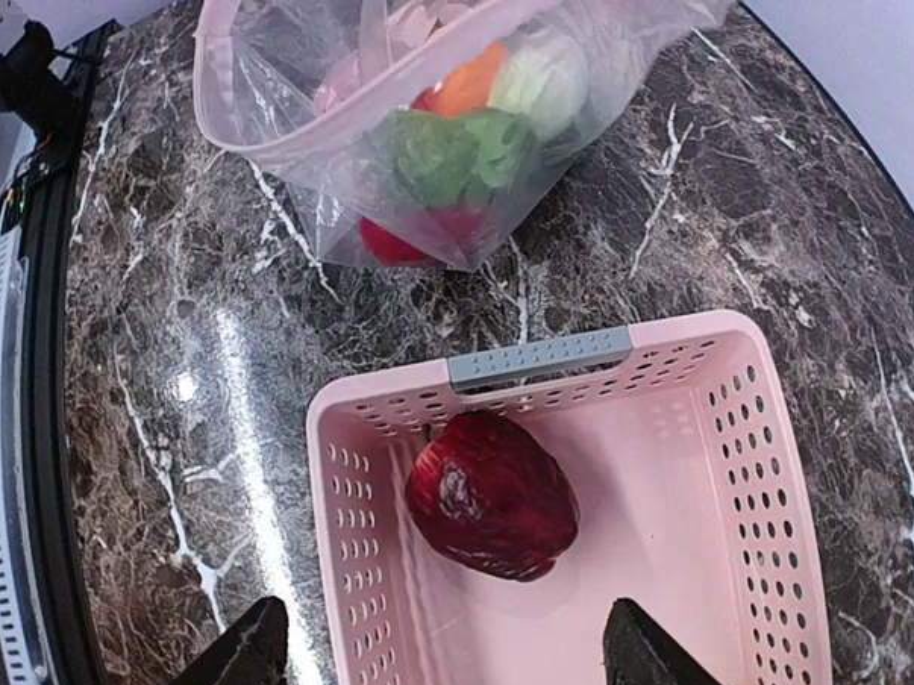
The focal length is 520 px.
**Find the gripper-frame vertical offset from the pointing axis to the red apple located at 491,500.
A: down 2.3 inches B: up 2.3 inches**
A: down 2.3 inches

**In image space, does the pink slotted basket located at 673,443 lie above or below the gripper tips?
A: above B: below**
A: above

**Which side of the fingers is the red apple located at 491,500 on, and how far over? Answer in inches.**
Right 0.7 inches

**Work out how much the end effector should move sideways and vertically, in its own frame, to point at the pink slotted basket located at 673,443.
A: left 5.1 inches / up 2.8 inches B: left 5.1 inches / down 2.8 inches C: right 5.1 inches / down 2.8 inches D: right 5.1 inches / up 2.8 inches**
C: right 5.1 inches / down 2.8 inches

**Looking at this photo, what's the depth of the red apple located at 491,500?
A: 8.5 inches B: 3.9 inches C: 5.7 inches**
A: 8.5 inches

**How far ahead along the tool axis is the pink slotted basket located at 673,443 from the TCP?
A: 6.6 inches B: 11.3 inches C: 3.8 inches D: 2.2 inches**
A: 6.6 inches

